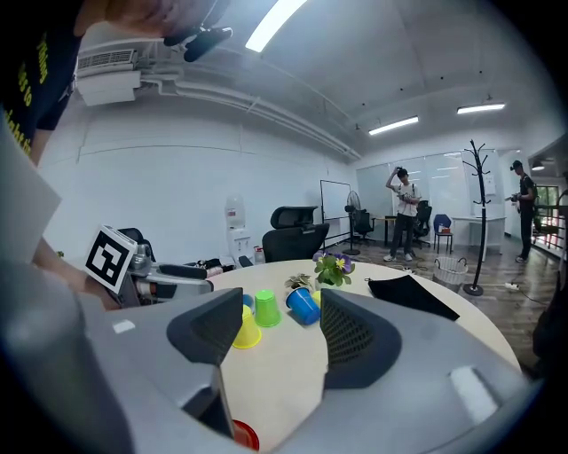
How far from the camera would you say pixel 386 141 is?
10.267 ft

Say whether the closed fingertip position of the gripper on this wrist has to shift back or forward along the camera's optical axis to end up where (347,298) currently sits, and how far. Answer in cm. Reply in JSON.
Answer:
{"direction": "back", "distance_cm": 2.4}

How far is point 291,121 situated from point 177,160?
81.84 inches

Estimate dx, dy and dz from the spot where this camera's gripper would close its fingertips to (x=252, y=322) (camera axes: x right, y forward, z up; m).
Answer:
(-0.057, 0.133, -0.153)

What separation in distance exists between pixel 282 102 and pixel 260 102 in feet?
3.189

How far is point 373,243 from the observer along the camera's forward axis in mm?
3451

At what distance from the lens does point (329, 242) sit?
3495 mm

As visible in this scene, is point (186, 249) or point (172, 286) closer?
point (172, 286)

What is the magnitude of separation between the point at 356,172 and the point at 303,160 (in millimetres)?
2437

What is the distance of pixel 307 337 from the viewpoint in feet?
0.790

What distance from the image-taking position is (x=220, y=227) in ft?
6.135

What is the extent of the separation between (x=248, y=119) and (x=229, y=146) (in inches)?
31.24

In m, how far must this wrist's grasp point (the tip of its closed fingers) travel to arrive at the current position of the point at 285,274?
0.515

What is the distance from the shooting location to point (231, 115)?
192.8 centimetres

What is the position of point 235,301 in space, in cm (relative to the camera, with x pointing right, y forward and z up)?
(-3.9, 9.8, -6.4)

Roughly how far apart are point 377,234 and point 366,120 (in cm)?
338.2

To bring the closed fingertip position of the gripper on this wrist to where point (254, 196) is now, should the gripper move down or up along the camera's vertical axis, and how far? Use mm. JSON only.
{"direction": "up", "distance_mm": 524}

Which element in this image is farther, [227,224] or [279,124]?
[279,124]

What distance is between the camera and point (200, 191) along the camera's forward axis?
1698 mm

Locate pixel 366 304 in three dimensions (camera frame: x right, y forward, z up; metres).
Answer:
(0.052, 0.069, -0.051)

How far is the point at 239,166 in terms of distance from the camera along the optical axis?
205.0 centimetres

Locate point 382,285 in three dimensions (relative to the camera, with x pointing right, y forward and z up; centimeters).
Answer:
(32.4, 35.6, -20.3)

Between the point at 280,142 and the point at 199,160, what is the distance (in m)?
1.700

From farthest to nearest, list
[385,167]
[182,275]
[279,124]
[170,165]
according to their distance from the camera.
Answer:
1. [385,167]
2. [279,124]
3. [170,165]
4. [182,275]

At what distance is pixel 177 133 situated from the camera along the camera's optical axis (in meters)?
1.443

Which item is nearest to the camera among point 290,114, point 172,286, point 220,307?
point 220,307

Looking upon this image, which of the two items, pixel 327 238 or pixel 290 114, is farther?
pixel 327 238
